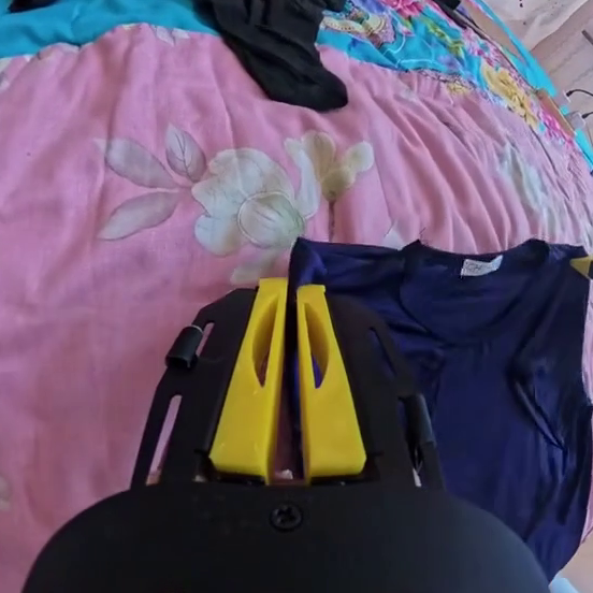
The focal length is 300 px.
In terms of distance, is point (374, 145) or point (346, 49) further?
point (346, 49)

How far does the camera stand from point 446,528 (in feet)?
0.145

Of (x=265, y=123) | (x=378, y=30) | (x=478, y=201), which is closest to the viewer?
(x=265, y=123)

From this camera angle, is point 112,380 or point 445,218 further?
point 445,218

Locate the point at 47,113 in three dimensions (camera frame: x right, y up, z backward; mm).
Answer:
(-203, 145, -166)

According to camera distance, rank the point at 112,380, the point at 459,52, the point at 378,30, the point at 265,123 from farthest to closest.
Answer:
the point at 459,52
the point at 378,30
the point at 265,123
the point at 112,380

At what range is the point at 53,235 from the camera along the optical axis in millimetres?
156

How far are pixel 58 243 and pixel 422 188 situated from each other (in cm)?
31.0

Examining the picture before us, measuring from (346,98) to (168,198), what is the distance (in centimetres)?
20.3

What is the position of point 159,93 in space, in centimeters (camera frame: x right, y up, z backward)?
(-11.4, 16.6, -20.1)

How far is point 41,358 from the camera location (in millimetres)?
143

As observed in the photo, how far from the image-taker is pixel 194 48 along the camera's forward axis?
0.234 meters

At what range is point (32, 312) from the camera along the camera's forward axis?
144 mm

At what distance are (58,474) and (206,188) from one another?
0.214 m

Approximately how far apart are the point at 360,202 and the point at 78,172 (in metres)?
0.219

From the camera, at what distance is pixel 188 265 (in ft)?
0.615

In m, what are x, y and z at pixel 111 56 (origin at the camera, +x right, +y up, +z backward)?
(-0.174, 0.220, -0.194)

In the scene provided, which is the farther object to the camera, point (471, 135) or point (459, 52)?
point (459, 52)

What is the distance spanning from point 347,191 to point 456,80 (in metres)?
0.420

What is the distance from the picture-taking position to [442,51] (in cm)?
43.5

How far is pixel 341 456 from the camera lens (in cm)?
6.4

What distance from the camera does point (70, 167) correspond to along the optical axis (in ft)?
0.543
